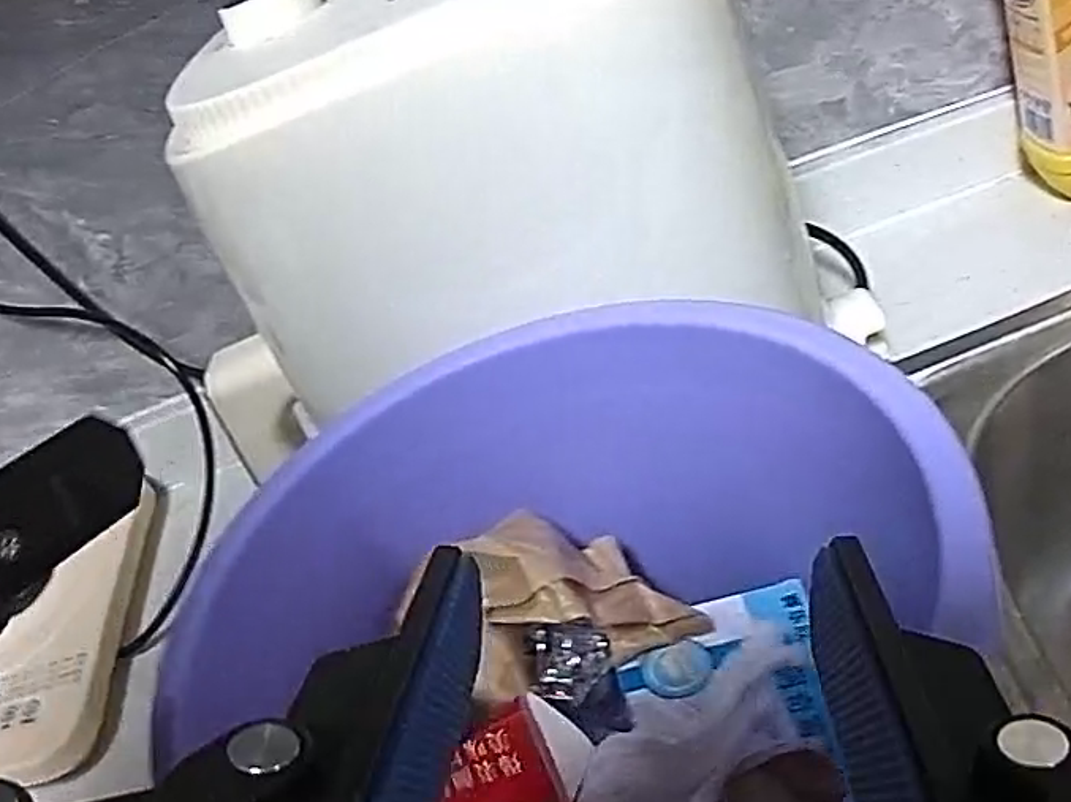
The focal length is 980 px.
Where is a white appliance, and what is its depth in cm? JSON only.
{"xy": [503, 116], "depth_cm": 26.8}
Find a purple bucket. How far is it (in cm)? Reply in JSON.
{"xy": [723, 438], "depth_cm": 27.3}
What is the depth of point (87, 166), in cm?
47.2
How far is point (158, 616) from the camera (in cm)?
45.7
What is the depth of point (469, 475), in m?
0.284
